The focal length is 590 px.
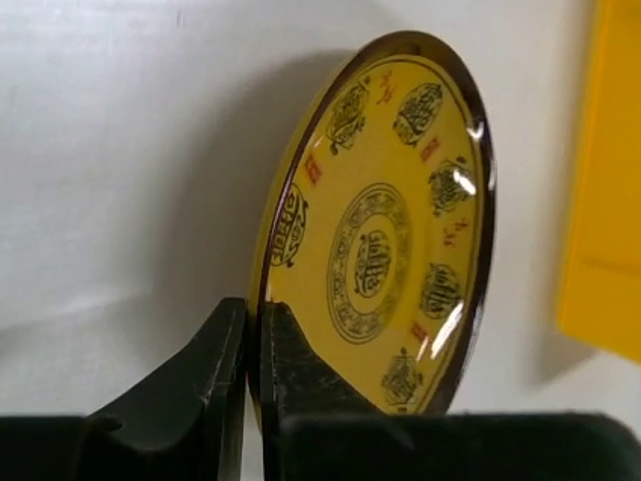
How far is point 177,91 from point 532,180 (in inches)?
7.88

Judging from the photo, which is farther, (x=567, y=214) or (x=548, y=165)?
(x=567, y=214)

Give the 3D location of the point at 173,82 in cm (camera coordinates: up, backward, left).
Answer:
(4.3, -15.9, 4.0)

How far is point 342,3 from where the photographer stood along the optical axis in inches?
7.61

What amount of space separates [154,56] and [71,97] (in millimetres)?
25

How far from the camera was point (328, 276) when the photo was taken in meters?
0.185

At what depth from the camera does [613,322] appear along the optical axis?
1.027 feet

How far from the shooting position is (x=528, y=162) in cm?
29.3

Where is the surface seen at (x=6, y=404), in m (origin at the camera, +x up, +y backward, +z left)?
(-0.042, -0.144, 0.080)

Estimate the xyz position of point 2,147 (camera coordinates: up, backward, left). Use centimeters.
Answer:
(2.2, -13.3, 7.4)

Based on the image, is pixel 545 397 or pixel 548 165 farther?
pixel 545 397

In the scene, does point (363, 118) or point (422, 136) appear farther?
point (422, 136)

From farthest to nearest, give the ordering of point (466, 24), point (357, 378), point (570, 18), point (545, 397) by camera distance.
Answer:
point (545, 397)
point (570, 18)
point (466, 24)
point (357, 378)

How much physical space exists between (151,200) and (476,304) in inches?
5.62

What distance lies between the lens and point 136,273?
0.162m

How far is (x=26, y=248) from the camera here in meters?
0.141

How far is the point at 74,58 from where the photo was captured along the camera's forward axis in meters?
0.140

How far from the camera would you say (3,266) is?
0.452ft

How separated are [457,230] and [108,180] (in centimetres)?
13.8

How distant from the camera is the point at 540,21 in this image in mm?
274

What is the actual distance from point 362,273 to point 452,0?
4.44 inches

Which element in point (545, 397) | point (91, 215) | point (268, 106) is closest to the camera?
point (91, 215)

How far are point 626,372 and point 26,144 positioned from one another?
447mm
